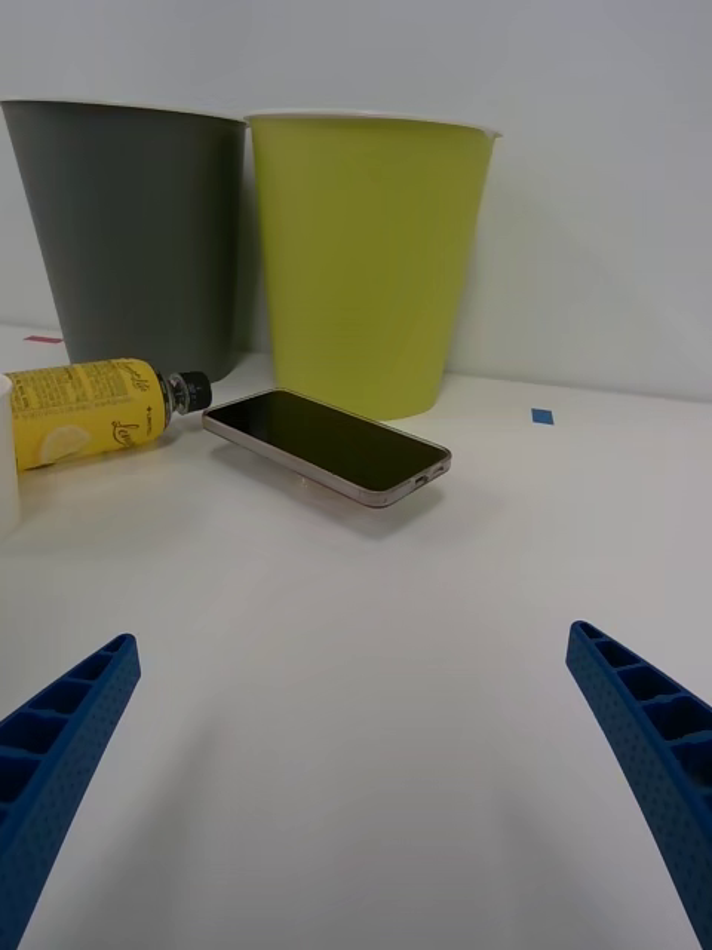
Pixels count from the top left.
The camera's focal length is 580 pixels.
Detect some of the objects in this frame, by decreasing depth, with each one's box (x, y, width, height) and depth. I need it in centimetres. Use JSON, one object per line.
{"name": "dark gray bin", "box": [1, 101, 244, 279], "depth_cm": 46.0}
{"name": "yellow-green bin", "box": [248, 113, 247, 306], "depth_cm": 43.1}
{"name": "yellow bottle", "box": [6, 359, 206, 112], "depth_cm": 38.3}
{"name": "black smartphone", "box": [203, 389, 248, 119], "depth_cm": 34.9}

